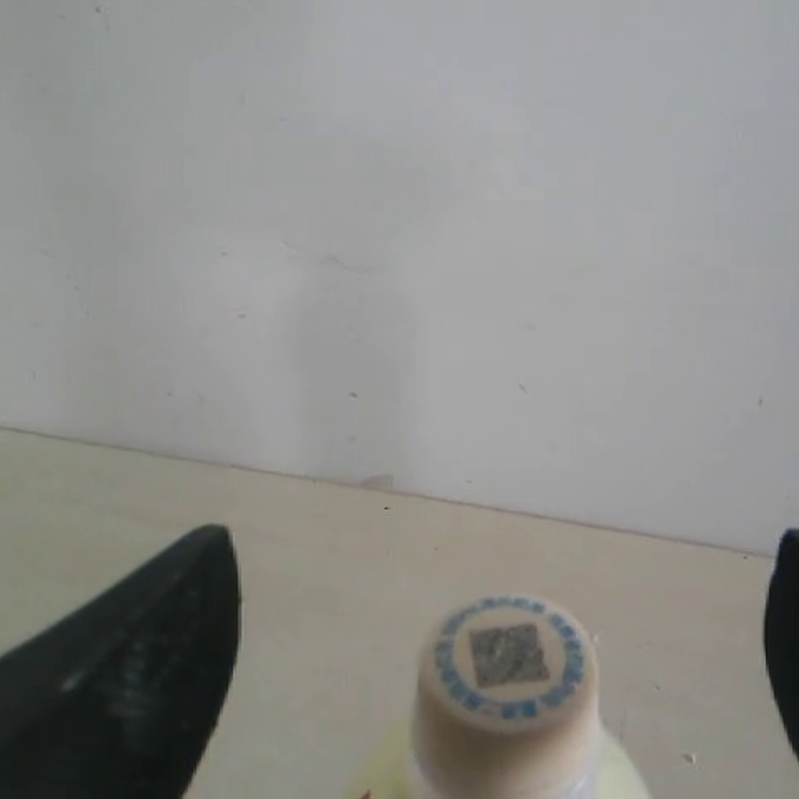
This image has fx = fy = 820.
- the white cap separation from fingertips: 0.9 inches.
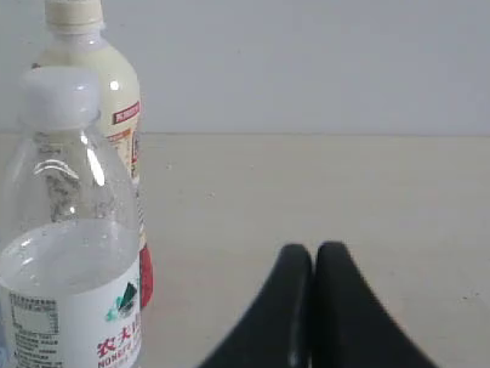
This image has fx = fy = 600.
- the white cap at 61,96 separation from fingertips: 6.8 inches.
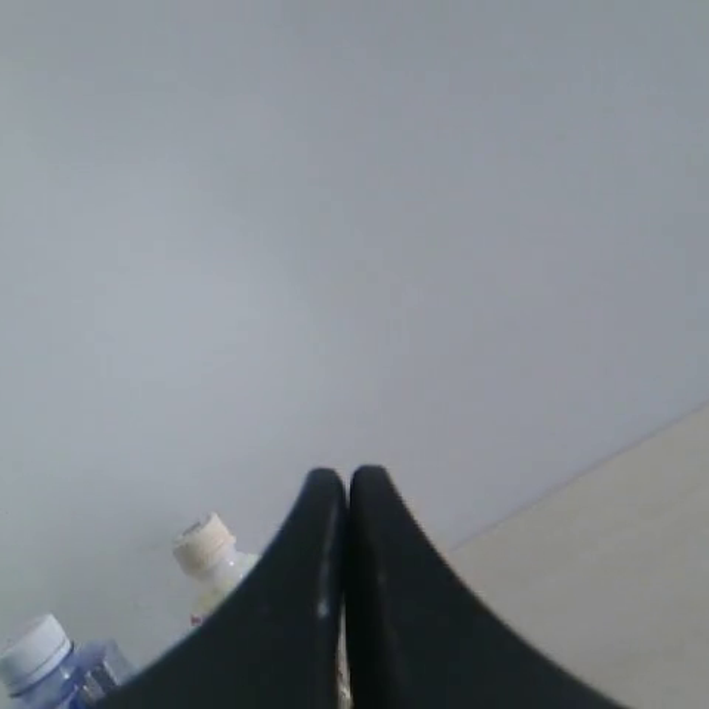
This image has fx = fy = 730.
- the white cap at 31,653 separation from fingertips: 11.0 inches.
